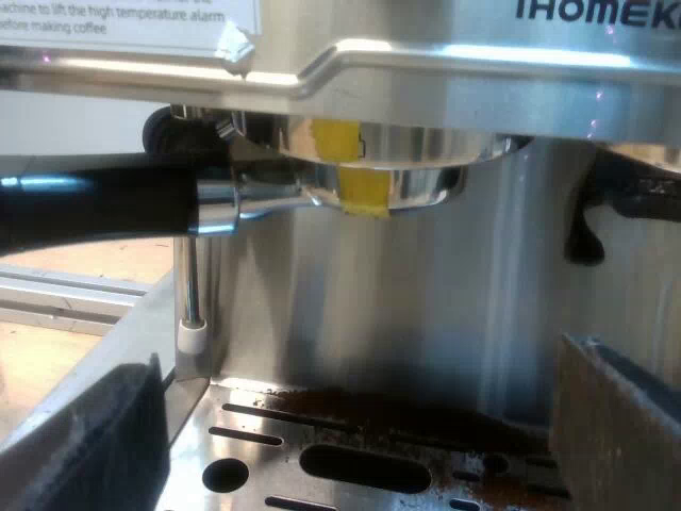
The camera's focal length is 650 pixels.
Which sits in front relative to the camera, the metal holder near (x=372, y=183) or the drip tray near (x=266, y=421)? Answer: the metal holder
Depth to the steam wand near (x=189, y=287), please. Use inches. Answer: approximately 11.8 in
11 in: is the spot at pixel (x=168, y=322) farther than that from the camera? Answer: yes
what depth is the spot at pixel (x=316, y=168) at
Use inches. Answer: approximately 7.8 in
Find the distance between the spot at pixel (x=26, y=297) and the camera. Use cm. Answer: approximately 47.4 cm
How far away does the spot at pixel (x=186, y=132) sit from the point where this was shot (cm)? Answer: approximately 26.6 cm
